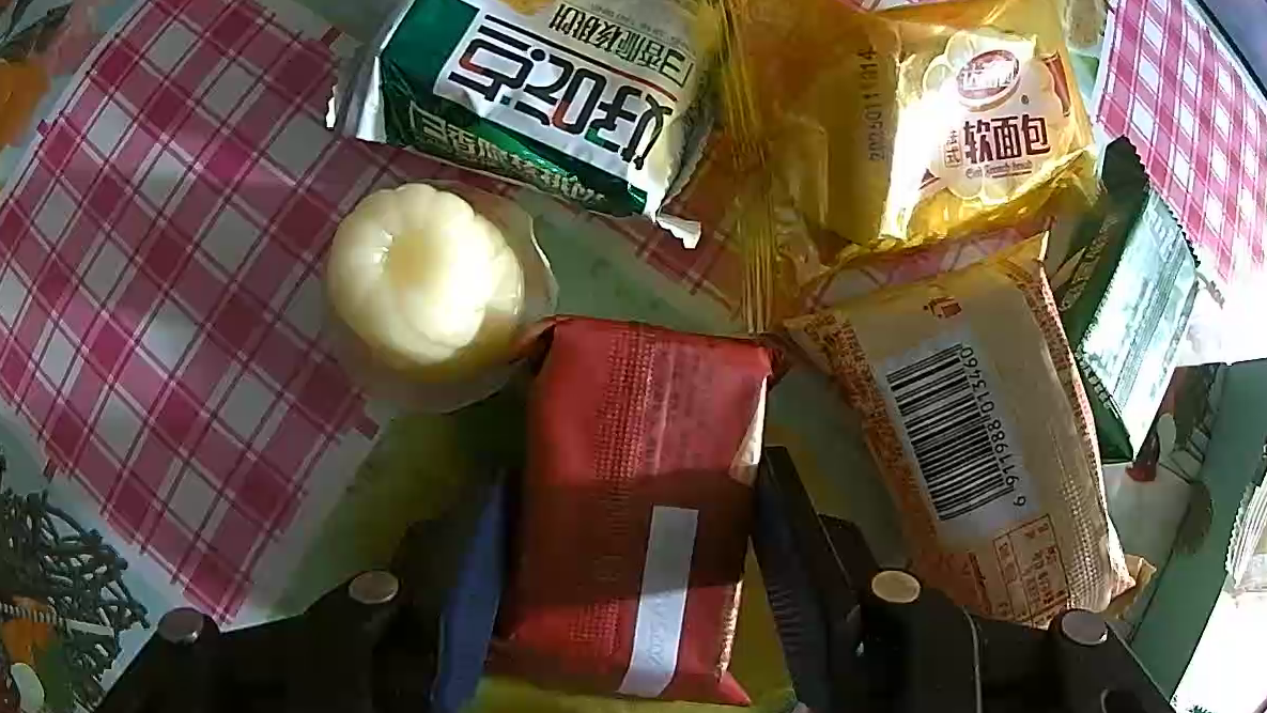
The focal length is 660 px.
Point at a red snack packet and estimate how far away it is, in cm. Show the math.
Location: (639, 473)
Edge pixels: (521, 499), (750, 520)
Size in pixels = √((750 − 521)² + (520 − 499)²) = 230 px
Actual size ≈ 3.9 cm
Depth = focal length × actual size ÷ size in pixels = 660 × 3.9 ÷ 230 = 11.2 cm
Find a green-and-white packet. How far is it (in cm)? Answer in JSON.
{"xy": [542, 83], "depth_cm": 11.4}
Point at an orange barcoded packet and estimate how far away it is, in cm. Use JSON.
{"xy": [960, 461], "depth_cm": 11.1}
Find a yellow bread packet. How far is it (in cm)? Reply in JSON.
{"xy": [948, 118], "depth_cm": 11.3}
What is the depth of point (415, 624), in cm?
7.1
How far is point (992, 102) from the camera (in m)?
0.115
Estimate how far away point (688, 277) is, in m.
0.140
